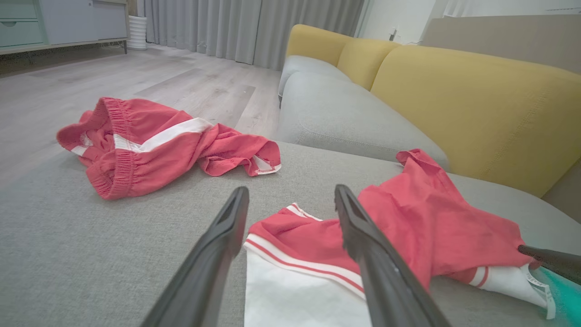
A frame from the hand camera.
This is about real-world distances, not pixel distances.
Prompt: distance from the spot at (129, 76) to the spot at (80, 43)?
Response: 56.5 cm

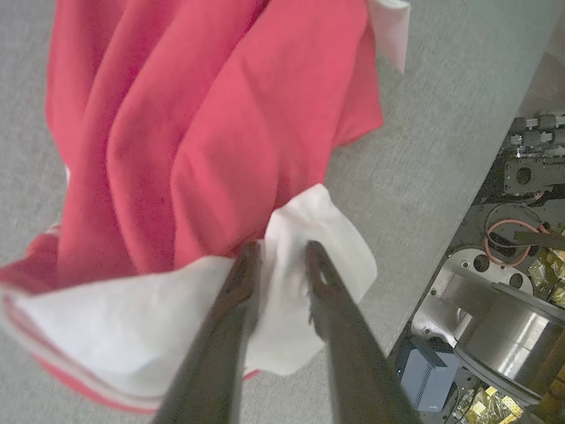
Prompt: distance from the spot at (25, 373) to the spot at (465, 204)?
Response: 31.9 cm

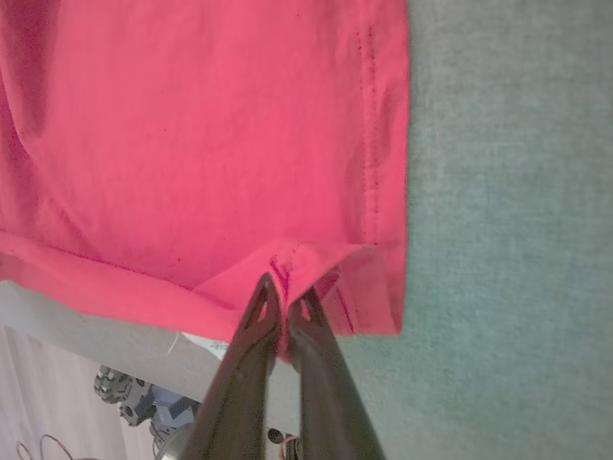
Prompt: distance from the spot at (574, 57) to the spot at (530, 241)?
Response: 6.2 cm

